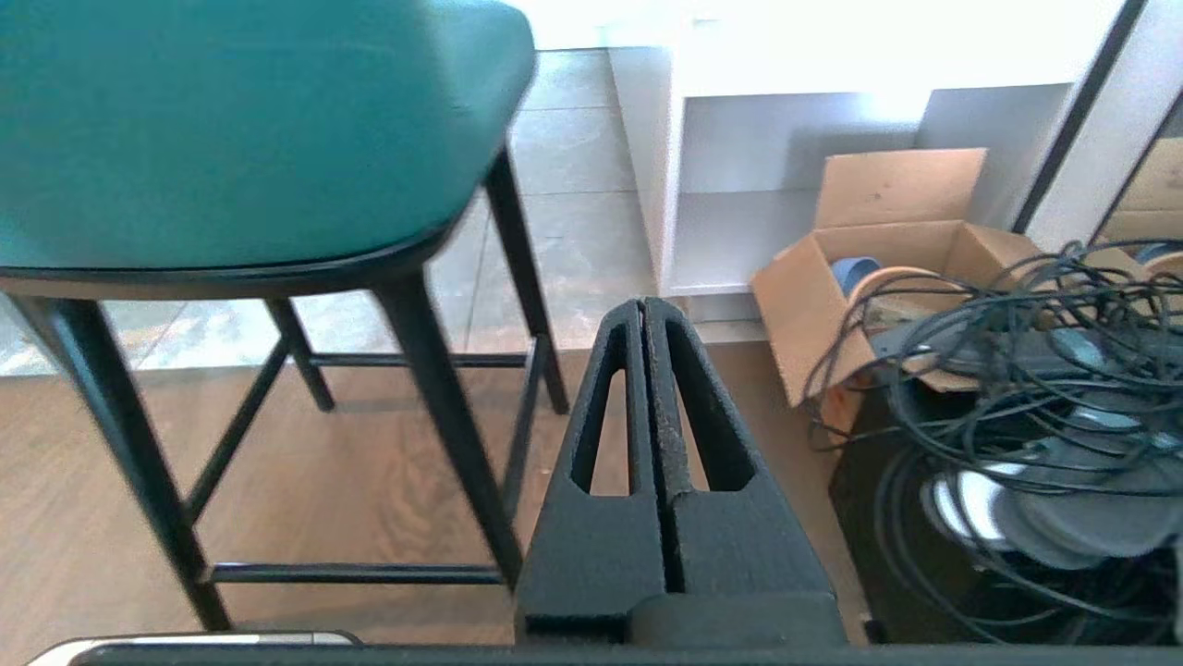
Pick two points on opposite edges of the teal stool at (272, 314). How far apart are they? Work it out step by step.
Real span: about 51.9 cm
Edge pixels: (22, 314), (546, 314)
Apparent span = 546 - 22 = 524 px
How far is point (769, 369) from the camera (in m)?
1.042
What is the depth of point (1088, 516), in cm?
46.2
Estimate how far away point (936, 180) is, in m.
0.889
